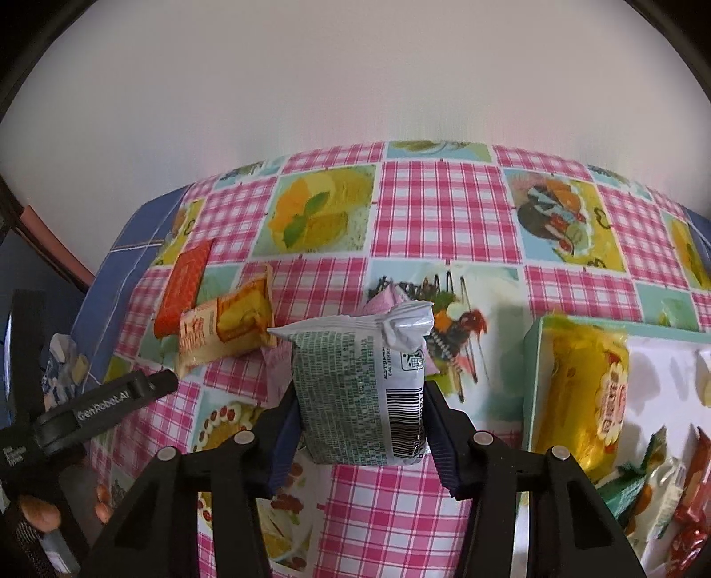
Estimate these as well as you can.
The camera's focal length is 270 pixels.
How much distance lies between the pink packet at (277, 360) and the surface at (247, 397), point to point in cm? approx. 5.3 centimeters
Do you have the orange-yellow snack packet in sight? yes
What's the depth to the surface at (141, 427) in cm? approx. 18.3 centimeters
Which is further off, the surface at (401, 102) or the yellow packet at (582, 391)? the surface at (401, 102)
Where in the image can you see a teal-rimmed white tray? (531, 378)
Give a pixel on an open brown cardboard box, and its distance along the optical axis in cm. The camera can't see the open brown cardboard box from here.
